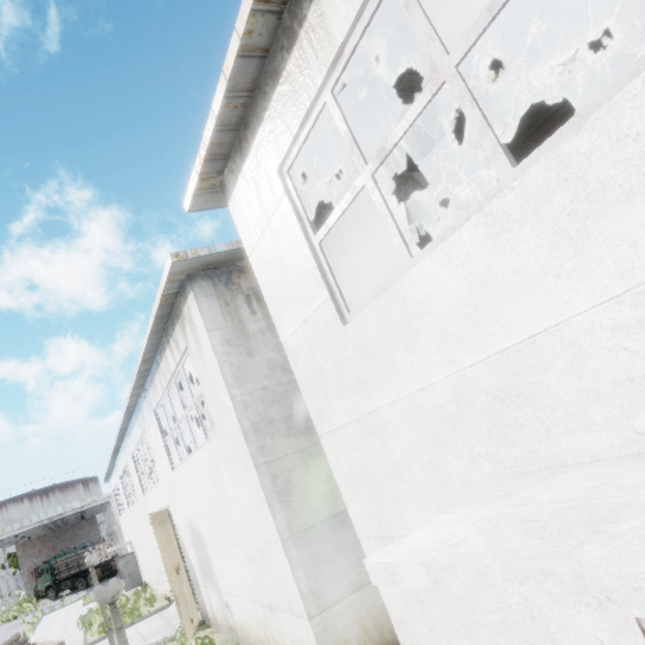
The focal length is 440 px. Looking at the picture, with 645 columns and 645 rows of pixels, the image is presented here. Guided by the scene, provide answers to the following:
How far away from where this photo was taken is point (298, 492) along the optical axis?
795cm

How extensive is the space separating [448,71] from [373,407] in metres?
3.03

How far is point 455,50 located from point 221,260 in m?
6.52

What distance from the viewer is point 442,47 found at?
348 cm

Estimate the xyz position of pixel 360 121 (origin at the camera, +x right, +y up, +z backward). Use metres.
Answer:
(0.56, 3.10, -7.27)

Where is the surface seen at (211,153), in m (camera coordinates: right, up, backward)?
(-1.52, 2.26, -6.14)

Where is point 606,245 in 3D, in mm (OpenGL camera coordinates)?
(1630, 431, -2734)

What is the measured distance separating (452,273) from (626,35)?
8777 millimetres

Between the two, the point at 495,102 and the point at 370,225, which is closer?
the point at 370,225

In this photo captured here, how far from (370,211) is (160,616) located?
61.0 feet

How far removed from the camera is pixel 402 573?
234cm

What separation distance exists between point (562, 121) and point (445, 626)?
443 inches

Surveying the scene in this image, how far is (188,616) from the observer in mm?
12696

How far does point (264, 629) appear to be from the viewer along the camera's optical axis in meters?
9.01

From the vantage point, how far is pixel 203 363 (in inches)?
355

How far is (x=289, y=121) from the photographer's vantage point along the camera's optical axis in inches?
200

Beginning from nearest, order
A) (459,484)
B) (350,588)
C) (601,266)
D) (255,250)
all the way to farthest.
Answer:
(601,266) → (459,484) → (255,250) → (350,588)

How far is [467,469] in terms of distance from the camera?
3821 mm

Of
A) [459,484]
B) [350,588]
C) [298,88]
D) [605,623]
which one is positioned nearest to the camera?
[605,623]

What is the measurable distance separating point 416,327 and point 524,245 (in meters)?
1.19

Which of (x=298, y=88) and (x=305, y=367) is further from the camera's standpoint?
(x=305, y=367)

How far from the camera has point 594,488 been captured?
238 cm
